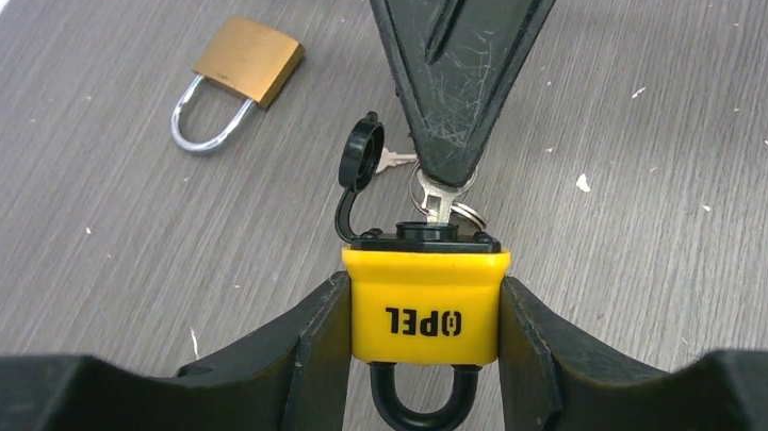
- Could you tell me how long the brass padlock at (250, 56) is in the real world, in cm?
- That's around 10.2 centimeters.
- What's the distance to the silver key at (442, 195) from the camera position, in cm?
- 13.9 centimeters.
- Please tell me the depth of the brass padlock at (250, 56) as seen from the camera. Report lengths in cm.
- Close to 30.9 centimeters.
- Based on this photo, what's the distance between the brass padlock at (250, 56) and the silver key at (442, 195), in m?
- It's about 0.236 meters.
